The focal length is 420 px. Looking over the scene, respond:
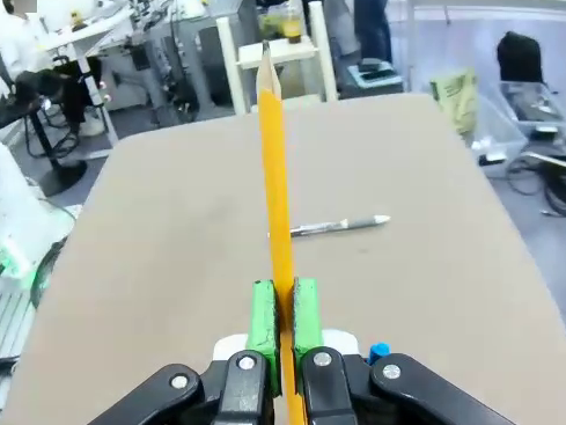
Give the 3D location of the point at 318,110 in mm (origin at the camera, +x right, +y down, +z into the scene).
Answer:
(63, -179, 721)

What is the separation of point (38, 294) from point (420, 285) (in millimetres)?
622

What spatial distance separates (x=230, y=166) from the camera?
2.054 ft

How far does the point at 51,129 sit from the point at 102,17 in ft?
3.178

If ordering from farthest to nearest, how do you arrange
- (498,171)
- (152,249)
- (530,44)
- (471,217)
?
(530,44) → (498,171) → (152,249) → (471,217)

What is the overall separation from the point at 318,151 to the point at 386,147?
3.95 inches

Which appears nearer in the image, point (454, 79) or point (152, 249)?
point (152, 249)

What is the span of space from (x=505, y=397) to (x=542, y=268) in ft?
4.477

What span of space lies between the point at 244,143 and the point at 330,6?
262.0cm

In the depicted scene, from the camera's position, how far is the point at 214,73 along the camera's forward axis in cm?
252.5

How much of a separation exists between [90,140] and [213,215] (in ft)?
8.391

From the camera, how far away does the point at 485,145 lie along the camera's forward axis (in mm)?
2015

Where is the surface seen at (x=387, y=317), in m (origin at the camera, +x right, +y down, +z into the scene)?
(0.100, 0.101, 0.385)

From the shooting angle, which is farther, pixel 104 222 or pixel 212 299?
pixel 104 222

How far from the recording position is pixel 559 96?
239.7cm

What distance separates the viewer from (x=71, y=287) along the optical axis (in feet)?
1.575

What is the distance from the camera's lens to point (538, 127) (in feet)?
6.155

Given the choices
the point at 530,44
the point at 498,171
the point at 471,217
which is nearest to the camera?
the point at 471,217

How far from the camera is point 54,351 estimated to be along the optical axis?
0.405 meters

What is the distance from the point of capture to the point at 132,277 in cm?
47.9

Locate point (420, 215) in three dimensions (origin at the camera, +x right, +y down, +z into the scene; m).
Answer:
(0.164, 0.004, 0.481)

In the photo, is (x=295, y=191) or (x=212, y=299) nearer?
(x=212, y=299)

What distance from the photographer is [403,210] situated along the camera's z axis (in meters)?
0.493
